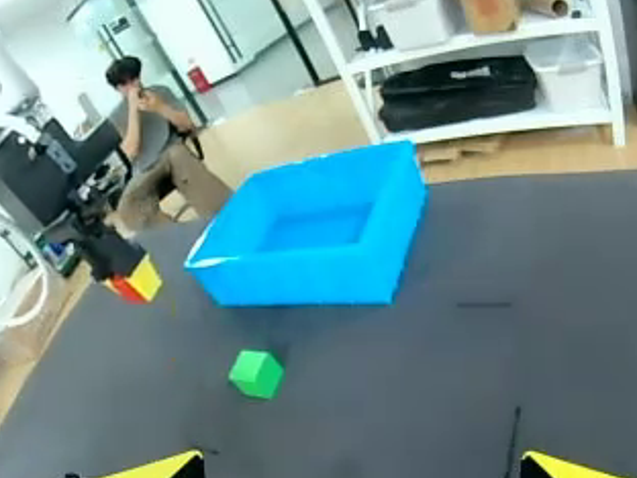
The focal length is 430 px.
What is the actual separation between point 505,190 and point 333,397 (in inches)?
10.81

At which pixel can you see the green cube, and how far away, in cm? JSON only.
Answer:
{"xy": [254, 370], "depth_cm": 35.1}

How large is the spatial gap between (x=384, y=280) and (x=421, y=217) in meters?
0.117

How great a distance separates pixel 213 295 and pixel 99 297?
36.9 cm

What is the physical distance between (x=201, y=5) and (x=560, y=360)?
4264mm

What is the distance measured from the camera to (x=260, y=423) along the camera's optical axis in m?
0.341

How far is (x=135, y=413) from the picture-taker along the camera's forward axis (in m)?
0.428

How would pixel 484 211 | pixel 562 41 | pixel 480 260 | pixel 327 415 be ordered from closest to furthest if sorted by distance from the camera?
pixel 327 415, pixel 480 260, pixel 484 211, pixel 562 41

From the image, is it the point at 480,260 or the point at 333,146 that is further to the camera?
the point at 333,146

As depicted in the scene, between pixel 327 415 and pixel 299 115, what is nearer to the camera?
pixel 327 415

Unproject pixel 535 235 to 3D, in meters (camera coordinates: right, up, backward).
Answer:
(0.195, 0.008, -0.358)

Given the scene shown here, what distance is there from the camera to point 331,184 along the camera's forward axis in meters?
0.509

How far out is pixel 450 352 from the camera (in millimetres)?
309

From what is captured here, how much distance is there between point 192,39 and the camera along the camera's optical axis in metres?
3.867

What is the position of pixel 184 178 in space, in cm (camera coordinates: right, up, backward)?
(-71.2, 33.4, -222.4)

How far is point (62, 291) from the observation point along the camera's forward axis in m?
3.163

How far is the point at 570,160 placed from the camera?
1.526 meters

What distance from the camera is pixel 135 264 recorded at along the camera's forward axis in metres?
0.342
